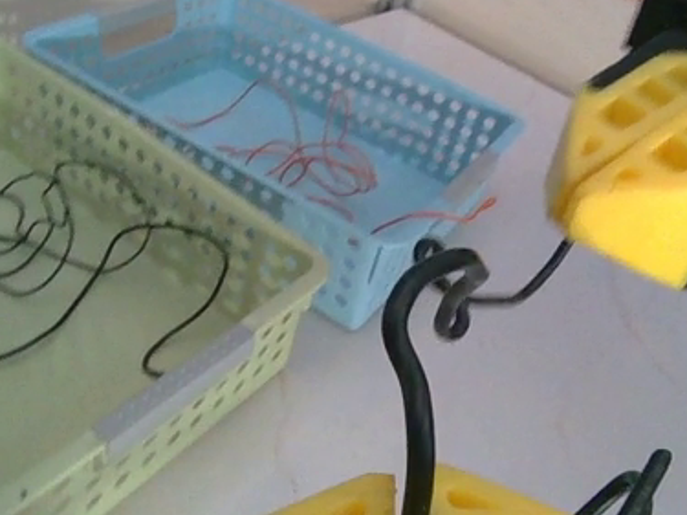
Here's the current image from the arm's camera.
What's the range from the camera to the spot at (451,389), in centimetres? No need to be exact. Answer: 43 centimetres.
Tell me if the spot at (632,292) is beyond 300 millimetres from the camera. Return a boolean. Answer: True
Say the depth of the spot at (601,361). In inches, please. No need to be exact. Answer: 18 inches.
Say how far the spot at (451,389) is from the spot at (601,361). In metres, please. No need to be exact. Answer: 0.11 metres.
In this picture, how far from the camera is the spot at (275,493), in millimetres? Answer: 358 millimetres.
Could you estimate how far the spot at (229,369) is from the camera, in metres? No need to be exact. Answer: 0.32 metres.
